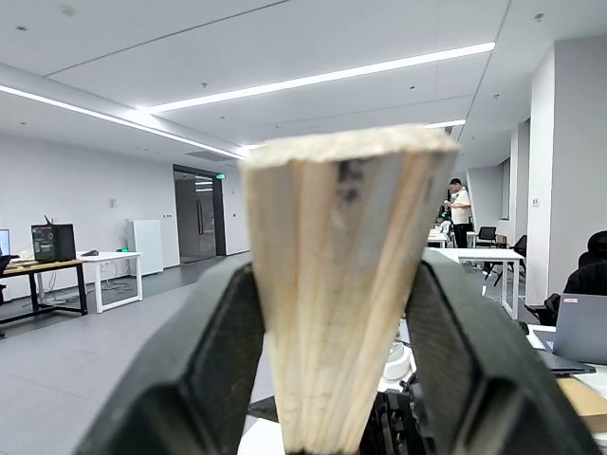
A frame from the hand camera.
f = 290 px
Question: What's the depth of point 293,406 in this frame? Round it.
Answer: 4 in

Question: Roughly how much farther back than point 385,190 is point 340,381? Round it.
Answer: 1 in

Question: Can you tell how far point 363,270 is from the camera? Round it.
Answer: 3 in

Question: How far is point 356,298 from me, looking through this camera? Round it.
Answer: 3 in

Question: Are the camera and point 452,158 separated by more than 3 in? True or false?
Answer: false

